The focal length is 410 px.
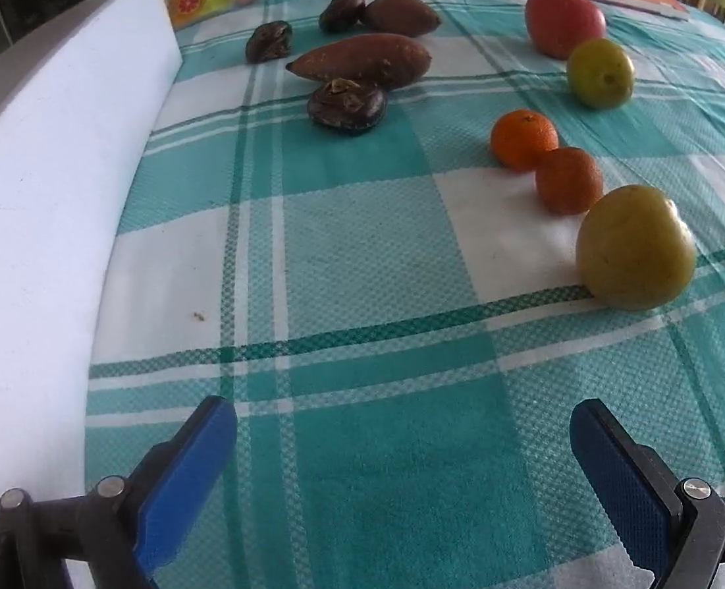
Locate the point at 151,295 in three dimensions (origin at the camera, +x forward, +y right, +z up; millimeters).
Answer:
(169, -98, -1)

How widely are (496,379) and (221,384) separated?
0.10 m

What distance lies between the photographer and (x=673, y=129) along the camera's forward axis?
209 mm

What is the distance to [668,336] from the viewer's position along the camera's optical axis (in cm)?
13.1

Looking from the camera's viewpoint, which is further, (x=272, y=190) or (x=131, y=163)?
(x=131, y=163)

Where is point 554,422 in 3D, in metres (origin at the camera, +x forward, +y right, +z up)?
(0.123, 0.065, -0.044)

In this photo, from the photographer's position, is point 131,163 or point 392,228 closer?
point 392,228

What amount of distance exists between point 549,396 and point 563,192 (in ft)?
0.29

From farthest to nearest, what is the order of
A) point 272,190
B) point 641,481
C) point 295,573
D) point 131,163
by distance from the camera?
point 131,163
point 272,190
point 295,573
point 641,481

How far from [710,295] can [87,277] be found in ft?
0.97

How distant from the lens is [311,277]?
0.17m

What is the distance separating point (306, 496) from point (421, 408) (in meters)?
0.05

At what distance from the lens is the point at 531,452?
0.389 ft

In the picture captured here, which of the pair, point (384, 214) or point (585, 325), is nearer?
point (585, 325)

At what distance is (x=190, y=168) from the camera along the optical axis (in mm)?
216

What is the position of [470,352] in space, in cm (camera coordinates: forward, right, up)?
(14.2, 3.9, -2.1)

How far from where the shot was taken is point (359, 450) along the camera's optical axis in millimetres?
128

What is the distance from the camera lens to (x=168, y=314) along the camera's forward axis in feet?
0.54

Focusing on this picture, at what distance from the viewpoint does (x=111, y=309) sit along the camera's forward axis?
0.17 metres

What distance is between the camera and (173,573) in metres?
0.11

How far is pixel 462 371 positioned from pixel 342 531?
68mm

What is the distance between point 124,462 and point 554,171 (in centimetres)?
21.7

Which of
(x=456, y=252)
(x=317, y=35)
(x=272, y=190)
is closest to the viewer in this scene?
(x=456, y=252)
